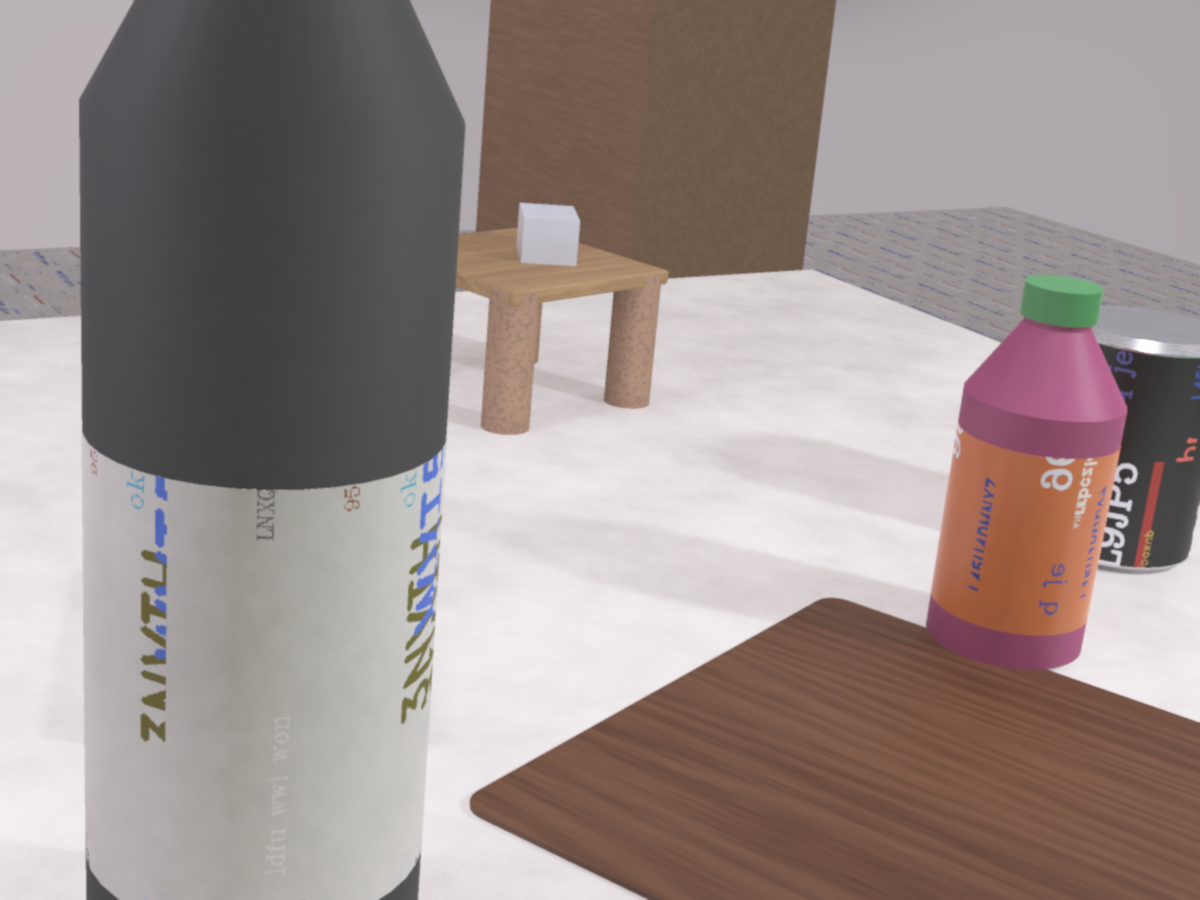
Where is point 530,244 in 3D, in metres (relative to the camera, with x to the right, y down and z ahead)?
(-0.038, -0.111, 0.964)

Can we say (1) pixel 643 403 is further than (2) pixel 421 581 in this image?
Yes

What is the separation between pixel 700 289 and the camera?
1275mm

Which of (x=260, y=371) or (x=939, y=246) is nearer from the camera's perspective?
(x=260, y=371)

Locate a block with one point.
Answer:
[548,234]

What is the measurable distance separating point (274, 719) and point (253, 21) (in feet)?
0.521

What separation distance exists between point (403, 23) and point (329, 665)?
148mm

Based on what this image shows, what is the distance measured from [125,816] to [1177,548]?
544 millimetres

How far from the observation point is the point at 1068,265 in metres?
5.842

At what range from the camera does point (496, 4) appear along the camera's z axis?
3.974 m

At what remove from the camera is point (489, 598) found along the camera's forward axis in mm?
733

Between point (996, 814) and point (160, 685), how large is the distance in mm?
304

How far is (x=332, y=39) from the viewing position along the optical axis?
0.380m

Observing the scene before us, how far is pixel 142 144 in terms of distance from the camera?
378 millimetres

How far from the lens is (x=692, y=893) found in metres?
0.536

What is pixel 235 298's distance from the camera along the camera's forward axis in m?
0.383

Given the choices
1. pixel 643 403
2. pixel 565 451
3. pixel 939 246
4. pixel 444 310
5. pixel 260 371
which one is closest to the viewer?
pixel 260 371

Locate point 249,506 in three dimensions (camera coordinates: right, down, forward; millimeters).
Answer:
(-78, 13, 399)
